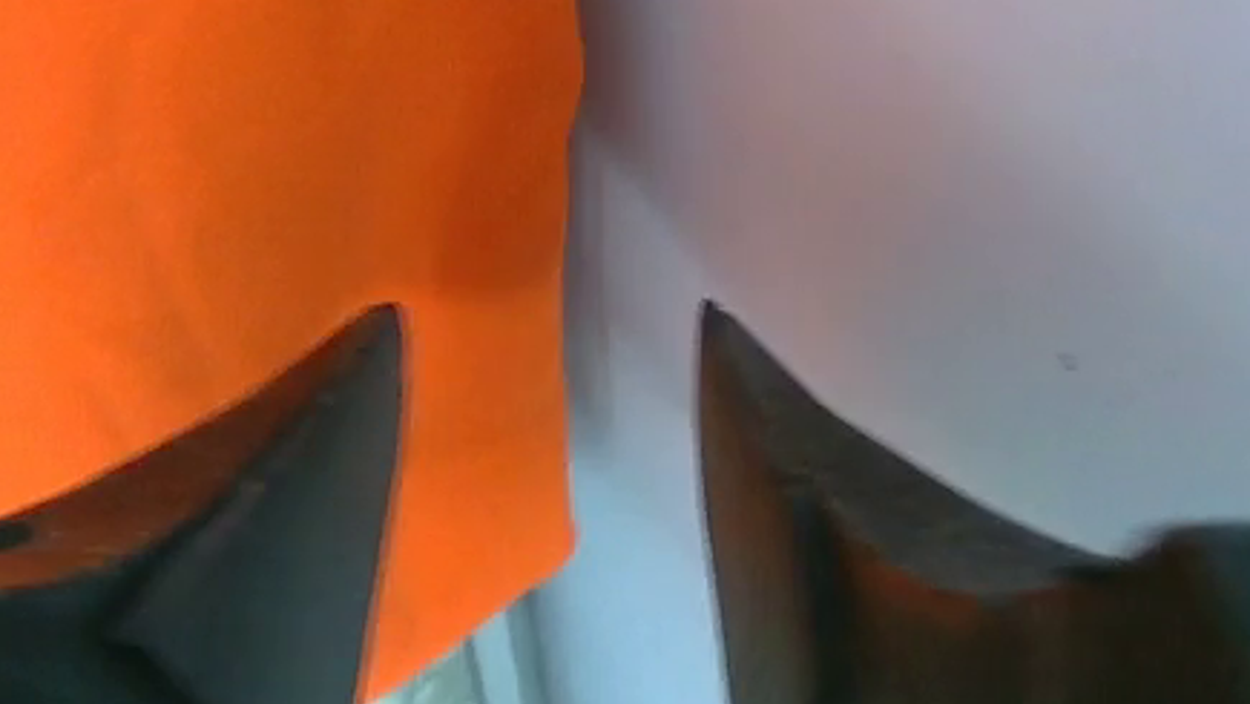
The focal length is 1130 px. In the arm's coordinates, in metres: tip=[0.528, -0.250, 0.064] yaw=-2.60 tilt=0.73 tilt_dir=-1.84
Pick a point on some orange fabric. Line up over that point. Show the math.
Orange fabric: at (113, 27)
Going straight down, the gripper lands at: (450, 254)
Offset right in the picture ≈ -0.042 m
Offset up in the picture ≈ 0.041 m
Picture right, in the arm's axes = (cos(yaw), sin(yaw)) = (cos(-2.60), sin(-2.60)) = (-0.857, -0.516)
Picture up, in the arm's axes = (-sin(yaw), cos(yaw)) = (0.516, -0.857)
Move = offset right × picture right + offset up × picture up = -0.042 × (-0.857, -0.516) + 0.041 × (0.516, -0.857) = (0.057, -0.013) m
Goal = tip + move = (0.528, -0.250) + (0.057, -0.013) = (0.585, -0.263) m
Length of the move = √(0.057² + (-0.013)²) = 0.058 m
Already lined up (within 0.02 m)? 0.058 ≥ 0.02, so no
